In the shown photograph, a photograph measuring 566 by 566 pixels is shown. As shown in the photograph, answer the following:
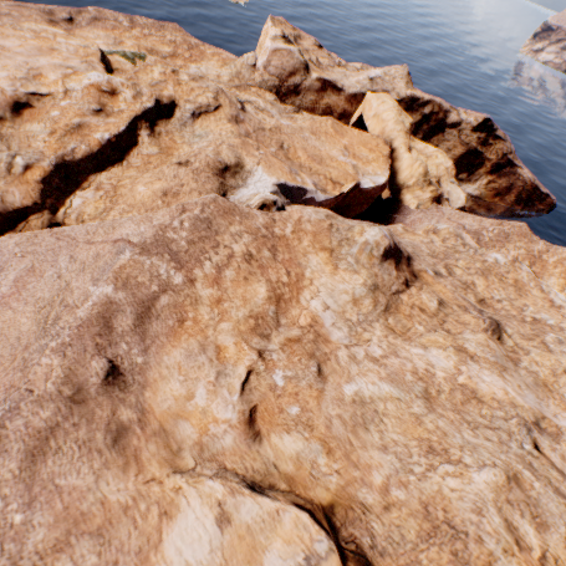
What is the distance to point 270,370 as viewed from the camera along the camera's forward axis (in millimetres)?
19419

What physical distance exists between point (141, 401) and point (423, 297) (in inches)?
768

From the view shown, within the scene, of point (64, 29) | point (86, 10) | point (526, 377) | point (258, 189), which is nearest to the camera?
point (526, 377)

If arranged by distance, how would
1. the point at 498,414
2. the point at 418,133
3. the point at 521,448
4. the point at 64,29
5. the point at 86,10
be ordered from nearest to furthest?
the point at 521,448 < the point at 498,414 < the point at 64,29 < the point at 86,10 < the point at 418,133

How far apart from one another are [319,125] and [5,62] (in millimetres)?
29838

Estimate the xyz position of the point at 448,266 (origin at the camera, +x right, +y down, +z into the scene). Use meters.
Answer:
(12.82, -1.06, 33.20)

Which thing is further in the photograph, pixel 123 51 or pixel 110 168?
pixel 123 51

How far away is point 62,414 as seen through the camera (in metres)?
13.6

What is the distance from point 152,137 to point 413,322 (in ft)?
81.4

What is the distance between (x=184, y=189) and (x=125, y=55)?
101 ft

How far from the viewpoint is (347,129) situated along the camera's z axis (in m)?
48.0

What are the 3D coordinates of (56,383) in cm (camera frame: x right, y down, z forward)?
(-874, 389, 1420)

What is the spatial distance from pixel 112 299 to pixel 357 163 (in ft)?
107

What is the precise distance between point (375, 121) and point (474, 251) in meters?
25.3

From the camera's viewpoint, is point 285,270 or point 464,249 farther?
point 464,249

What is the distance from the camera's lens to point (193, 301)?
19.7 meters

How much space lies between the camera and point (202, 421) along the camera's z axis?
16.0 meters

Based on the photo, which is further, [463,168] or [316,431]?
[463,168]

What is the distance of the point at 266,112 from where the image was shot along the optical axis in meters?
45.5

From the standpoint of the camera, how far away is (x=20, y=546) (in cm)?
1028

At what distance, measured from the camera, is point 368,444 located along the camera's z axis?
17.9 m

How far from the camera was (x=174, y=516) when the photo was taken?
1229 cm

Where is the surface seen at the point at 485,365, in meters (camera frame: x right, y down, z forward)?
(11.26, 4.75, 23.32)
